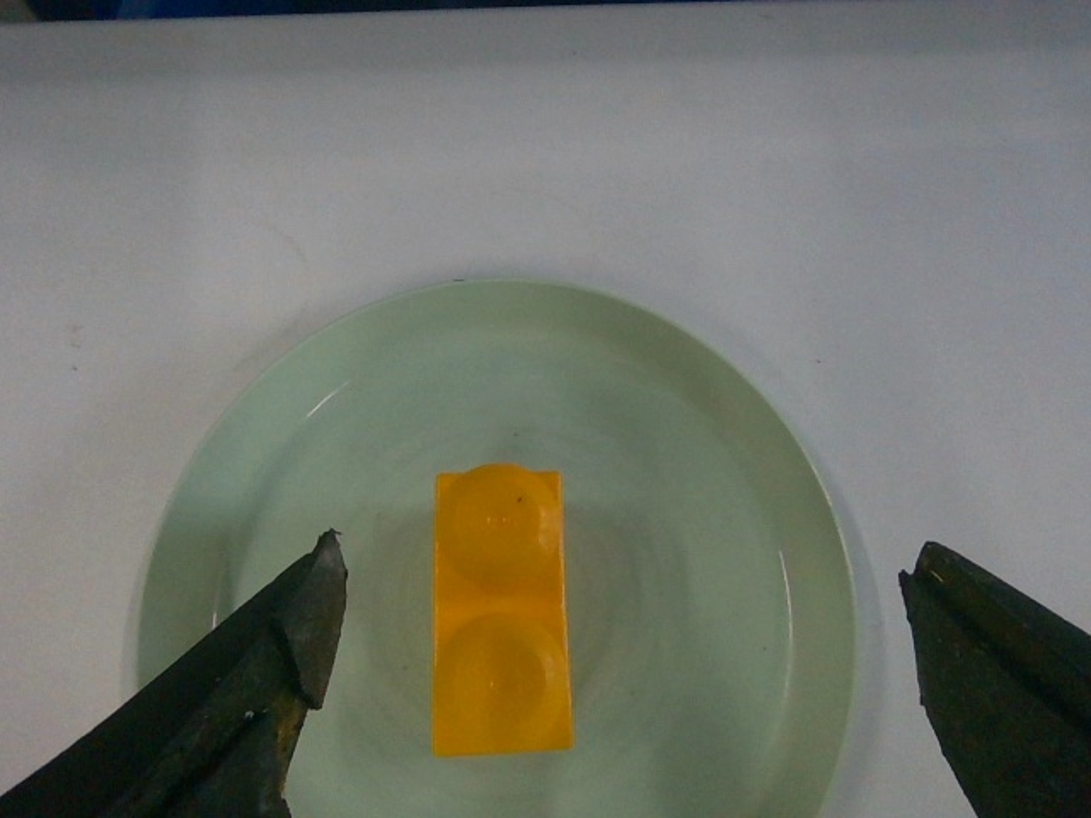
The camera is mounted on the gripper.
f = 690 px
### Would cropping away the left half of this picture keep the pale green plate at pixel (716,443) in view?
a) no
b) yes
b) yes

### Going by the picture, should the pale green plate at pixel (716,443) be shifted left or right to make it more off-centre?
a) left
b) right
b) right

